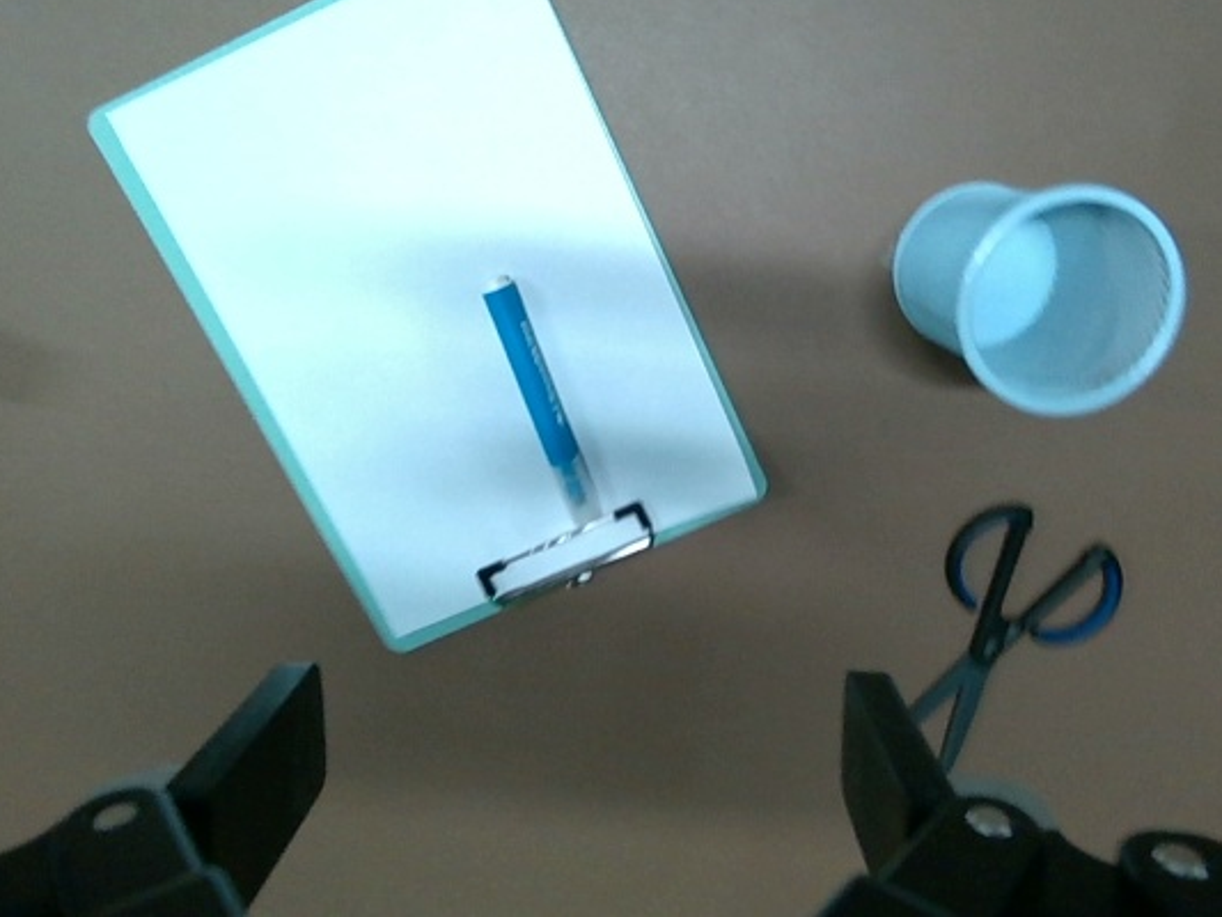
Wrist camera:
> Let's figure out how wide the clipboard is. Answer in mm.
223 mm
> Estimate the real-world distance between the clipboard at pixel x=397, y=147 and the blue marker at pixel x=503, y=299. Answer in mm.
88 mm
